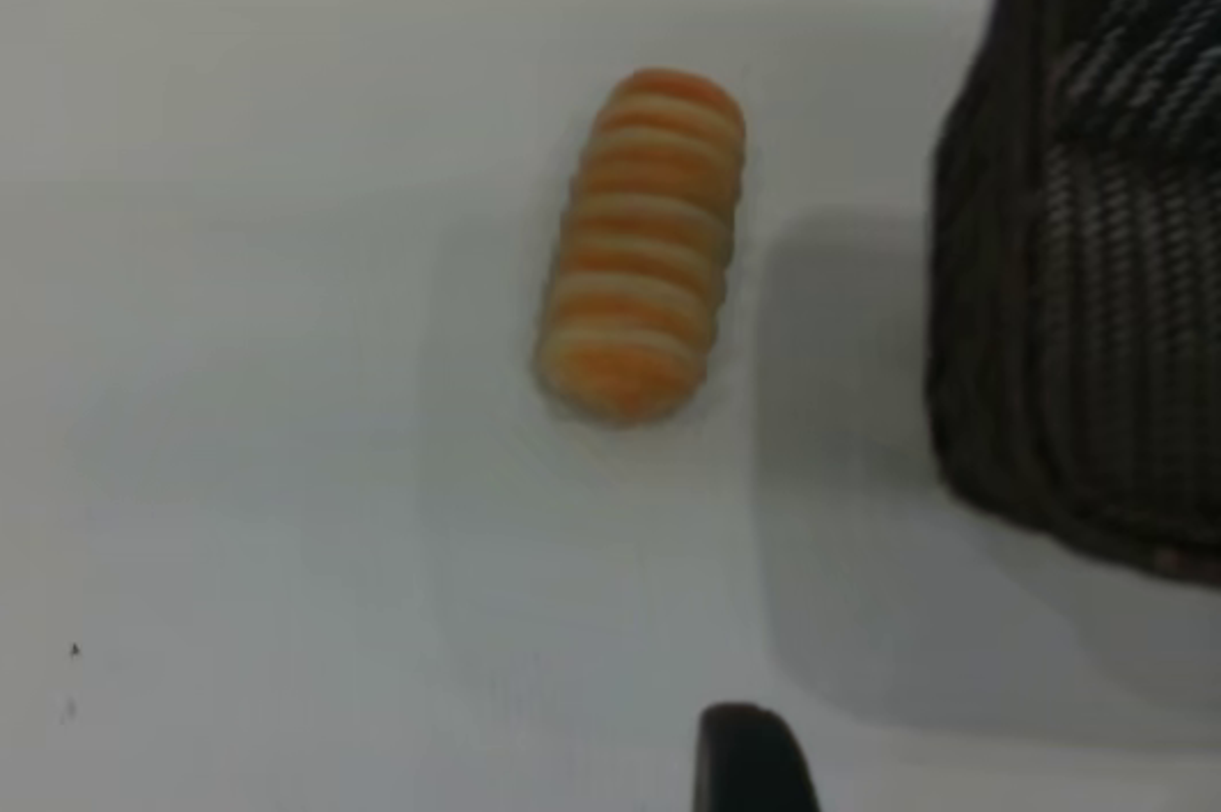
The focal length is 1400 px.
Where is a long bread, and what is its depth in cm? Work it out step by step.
Position in the image: (641, 244)
Edges: (604, 421), (688, 71)
Apparent size = √((688 − 604)² + (421 − 71)²) = 360 px
True size ≈ 14.5 cm
Distance = focal length × true size / apparent size = 1400 × 14.5 / 360 = 56.4 cm
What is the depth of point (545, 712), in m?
0.477
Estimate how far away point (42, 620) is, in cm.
47.5
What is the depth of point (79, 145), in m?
0.554
